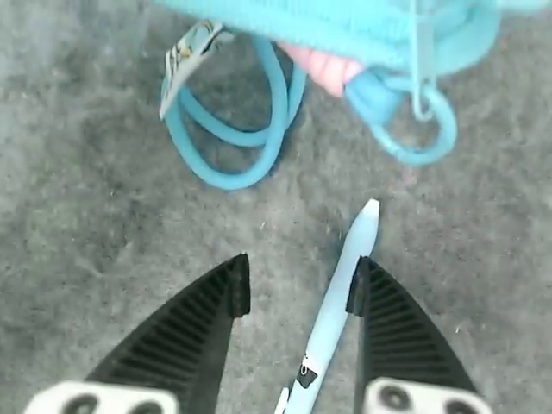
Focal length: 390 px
distance pixel 248,324 and the pale blue pen seen at 341,293

4.2 cm

Can you tell how far the pale blue pen seen at 341,293 is from the camera?

15.6 cm

Between pixel 392,274 and pixel 477,92, how far is it?

7.9 cm

How far do you reckon pixel 59,218 is from pixel 375,153?

13.0 cm

Say the depth of pixel 248,324.

16.5 cm

